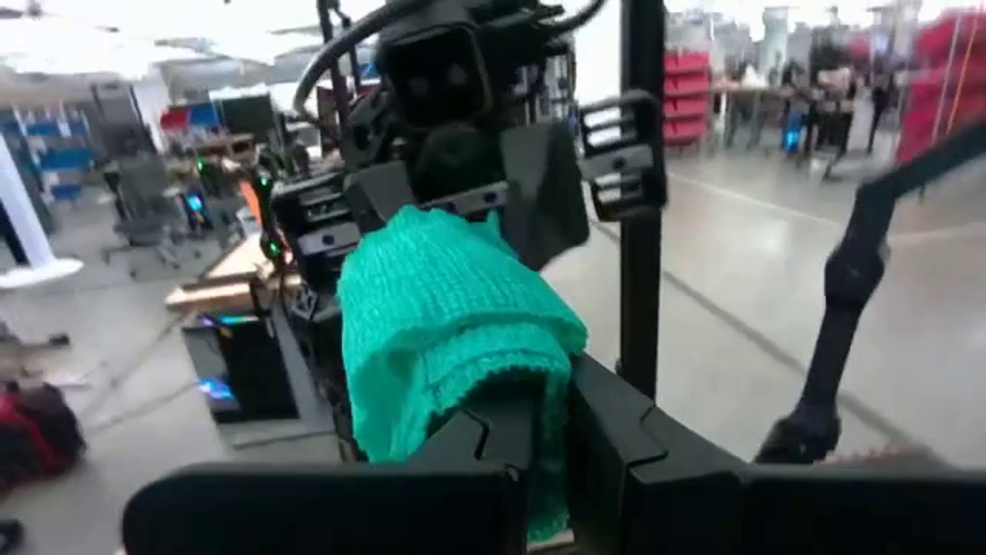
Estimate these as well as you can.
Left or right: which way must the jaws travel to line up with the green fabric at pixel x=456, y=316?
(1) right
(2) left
(2)

